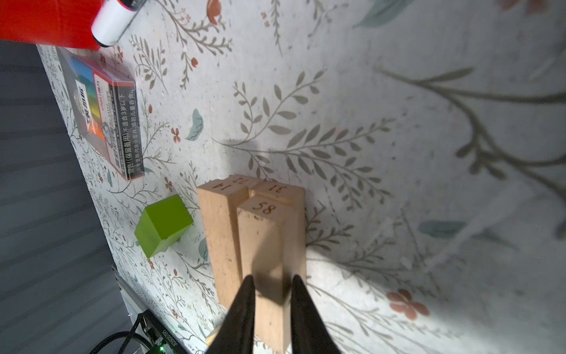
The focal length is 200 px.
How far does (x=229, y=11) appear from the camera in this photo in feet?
0.322

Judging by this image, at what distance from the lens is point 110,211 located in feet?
1.174

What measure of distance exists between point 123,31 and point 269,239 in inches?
7.68

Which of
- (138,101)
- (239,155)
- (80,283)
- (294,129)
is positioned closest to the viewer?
(294,129)

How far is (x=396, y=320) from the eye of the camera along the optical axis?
0.296 ft

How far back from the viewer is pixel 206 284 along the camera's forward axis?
20.1cm

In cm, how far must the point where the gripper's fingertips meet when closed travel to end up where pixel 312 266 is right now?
2.9

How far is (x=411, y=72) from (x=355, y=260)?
0.249 ft

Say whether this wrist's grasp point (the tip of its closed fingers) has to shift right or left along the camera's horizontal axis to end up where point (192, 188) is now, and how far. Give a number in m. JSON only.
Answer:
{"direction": "left", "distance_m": 0.066}

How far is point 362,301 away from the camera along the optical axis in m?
0.098

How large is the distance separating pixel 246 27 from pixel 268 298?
0.120 meters

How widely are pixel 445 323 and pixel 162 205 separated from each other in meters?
0.189

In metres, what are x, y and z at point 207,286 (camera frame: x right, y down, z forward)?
(-0.065, 0.107, 0.200)

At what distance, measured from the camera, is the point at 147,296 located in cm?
36.6

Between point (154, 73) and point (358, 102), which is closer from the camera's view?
point (358, 102)

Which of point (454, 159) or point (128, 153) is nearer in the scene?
point (454, 159)

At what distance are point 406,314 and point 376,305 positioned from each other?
1.2 centimetres

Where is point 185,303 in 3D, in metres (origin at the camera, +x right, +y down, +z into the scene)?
(-0.113, 0.158, 0.256)

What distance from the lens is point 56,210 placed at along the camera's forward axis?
438 mm

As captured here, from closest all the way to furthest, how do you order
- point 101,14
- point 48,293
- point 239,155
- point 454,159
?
point 454,159 < point 239,155 < point 101,14 < point 48,293

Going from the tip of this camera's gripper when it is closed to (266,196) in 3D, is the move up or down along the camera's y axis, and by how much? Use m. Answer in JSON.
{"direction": "up", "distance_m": 0.040}

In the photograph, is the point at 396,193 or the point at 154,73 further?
the point at 154,73

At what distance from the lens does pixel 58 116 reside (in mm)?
427

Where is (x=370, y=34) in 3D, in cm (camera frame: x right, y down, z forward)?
(3.3, -4.4, 6.8)

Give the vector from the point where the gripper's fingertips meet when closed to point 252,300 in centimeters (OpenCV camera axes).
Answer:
(-0.7, -0.3, -1.6)

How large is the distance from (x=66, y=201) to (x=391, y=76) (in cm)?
64.3

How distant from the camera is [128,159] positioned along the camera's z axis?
0.198m
